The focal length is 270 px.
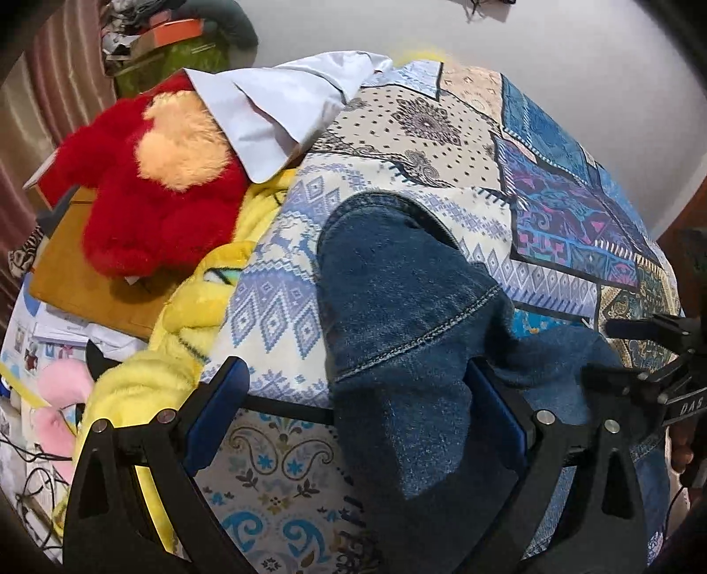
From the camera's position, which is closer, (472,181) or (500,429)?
(500,429)

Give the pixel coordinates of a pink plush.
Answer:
(58, 384)

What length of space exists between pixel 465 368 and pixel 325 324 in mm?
65

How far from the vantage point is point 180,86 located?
202mm

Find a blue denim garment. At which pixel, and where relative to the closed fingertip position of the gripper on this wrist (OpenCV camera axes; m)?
[397,287], offset (0.018, -0.034, -0.024)

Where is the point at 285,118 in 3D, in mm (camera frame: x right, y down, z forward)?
(-81, -196, 272)

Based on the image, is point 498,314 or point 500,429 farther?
point 498,314

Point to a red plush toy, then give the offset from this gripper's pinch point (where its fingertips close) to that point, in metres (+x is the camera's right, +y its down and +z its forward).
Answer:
(146,212), offset (-0.178, -0.097, 0.047)

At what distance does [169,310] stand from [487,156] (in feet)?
1.334

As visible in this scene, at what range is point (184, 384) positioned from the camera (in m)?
0.110

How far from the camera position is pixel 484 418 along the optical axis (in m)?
0.082

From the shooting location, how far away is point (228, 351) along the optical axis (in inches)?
4.73

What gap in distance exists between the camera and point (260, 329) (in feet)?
0.420

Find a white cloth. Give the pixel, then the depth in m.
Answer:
(274,115), 0.267 m

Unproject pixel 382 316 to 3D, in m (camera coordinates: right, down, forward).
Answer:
(0.011, 0.012, 0.102)

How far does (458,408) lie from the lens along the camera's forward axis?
8.7 cm

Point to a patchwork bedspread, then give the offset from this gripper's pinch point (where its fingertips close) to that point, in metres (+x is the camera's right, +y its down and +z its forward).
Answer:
(442, 132), offset (0.120, -0.242, 0.183)

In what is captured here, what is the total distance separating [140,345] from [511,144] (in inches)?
22.78

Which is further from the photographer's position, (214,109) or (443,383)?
(214,109)

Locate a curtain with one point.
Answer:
[26, 110]

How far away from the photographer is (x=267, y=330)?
128 millimetres

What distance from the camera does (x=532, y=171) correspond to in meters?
0.348

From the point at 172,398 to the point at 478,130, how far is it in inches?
18.61
